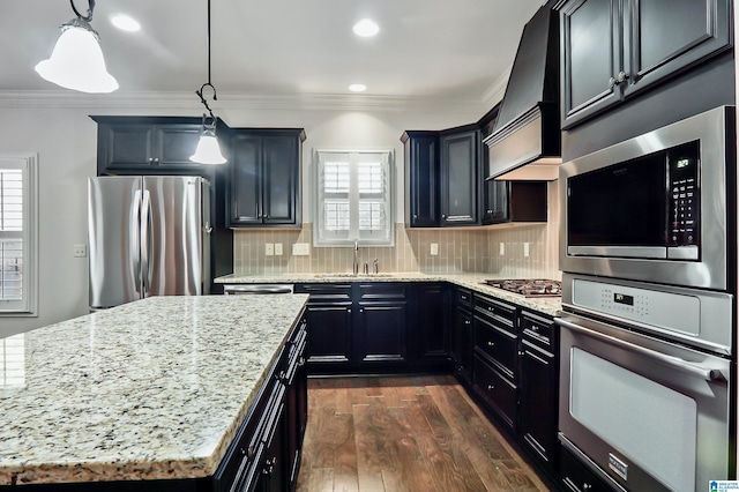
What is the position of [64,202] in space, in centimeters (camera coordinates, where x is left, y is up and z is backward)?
(315, 45, -390)

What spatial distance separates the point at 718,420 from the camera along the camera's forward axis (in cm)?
104

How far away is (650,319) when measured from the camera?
49.3 inches

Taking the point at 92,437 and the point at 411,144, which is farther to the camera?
the point at 411,144

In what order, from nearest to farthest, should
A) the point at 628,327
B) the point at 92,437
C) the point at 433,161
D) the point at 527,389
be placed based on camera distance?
the point at 92,437 < the point at 628,327 < the point at 527,389 < the point at 433,161

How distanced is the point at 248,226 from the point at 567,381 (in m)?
3.00

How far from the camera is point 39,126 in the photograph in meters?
3.89

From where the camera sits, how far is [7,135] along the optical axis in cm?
387

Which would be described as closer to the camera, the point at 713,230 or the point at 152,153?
the point at 713,230

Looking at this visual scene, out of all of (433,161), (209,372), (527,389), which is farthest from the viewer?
(433,161)

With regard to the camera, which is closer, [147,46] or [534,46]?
[534,46]

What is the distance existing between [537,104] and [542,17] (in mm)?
533

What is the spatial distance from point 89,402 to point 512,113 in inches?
94.9

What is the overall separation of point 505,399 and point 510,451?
0.94ft

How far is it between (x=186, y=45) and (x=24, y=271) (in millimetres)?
2915

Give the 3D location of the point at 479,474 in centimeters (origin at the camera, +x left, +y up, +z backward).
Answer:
(-59, -122, -203)

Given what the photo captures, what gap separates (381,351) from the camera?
3.50m

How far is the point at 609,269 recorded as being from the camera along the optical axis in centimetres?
144

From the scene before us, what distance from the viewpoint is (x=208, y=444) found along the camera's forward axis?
1.95 feet

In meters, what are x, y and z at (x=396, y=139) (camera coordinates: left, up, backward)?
(-0.30, 1.17, -4.14)

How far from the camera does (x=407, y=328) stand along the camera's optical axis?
138 inches

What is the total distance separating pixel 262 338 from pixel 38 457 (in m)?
0.72

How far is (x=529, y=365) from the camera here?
2.07 meters
